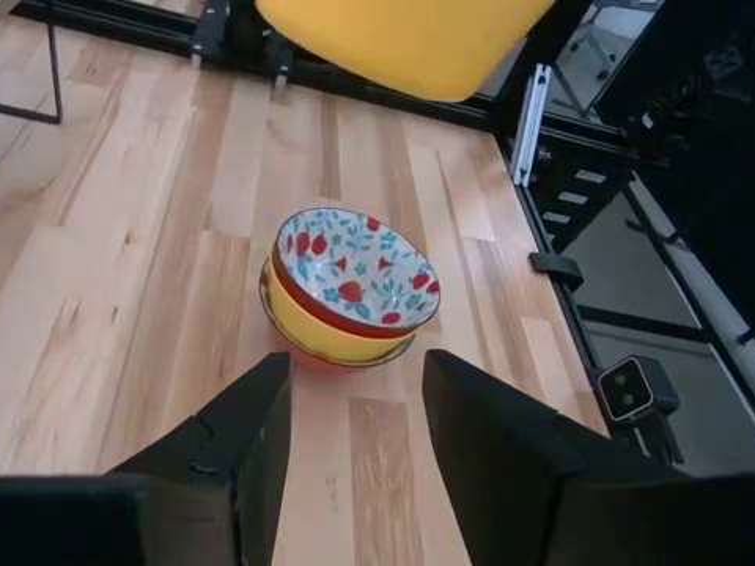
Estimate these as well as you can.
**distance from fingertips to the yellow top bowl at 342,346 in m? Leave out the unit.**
0.221

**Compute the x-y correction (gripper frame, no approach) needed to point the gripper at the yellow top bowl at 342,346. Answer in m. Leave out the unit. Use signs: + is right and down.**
0.006, 0.093

